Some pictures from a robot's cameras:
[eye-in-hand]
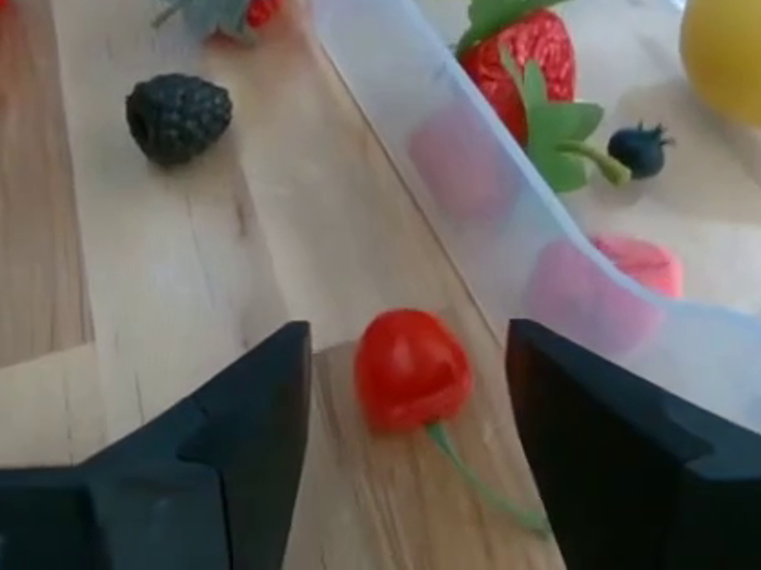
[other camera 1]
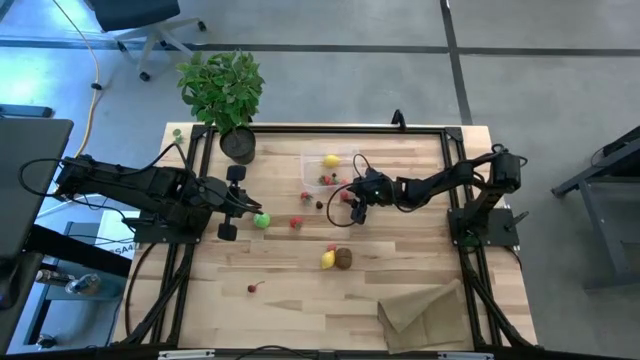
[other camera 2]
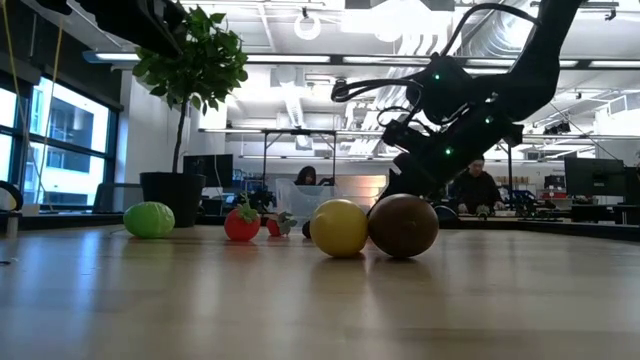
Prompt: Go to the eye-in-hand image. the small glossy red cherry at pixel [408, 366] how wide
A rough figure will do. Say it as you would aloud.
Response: Two centimetres.

